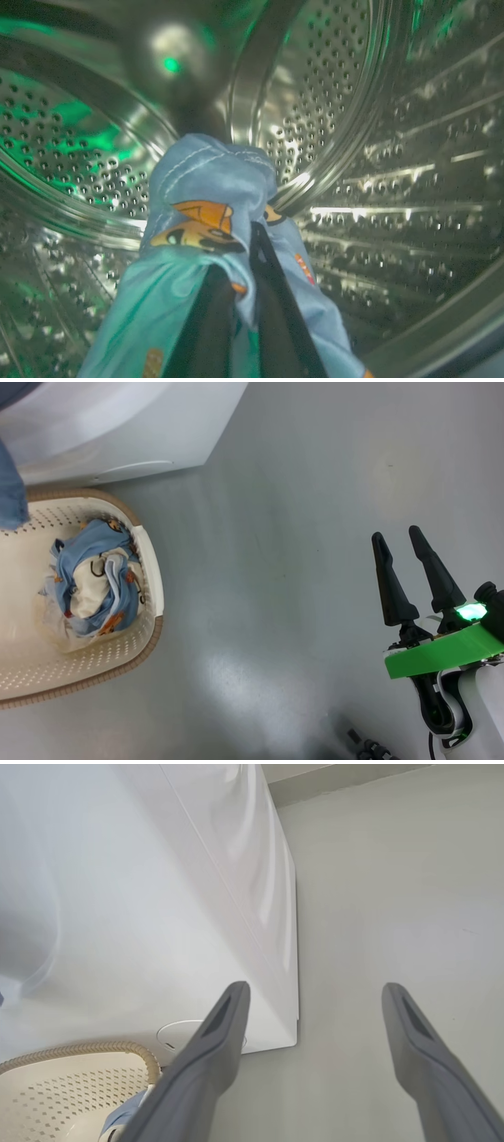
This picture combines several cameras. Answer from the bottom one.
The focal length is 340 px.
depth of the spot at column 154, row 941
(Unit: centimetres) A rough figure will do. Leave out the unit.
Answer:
32
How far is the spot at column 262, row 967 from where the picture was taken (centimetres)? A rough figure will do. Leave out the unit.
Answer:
38
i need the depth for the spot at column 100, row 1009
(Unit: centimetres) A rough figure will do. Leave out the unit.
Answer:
41
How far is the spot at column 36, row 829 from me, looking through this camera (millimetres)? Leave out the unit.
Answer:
247
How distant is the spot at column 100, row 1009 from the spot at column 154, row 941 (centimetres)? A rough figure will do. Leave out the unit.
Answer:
14
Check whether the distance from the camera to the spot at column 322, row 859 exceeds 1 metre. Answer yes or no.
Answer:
no
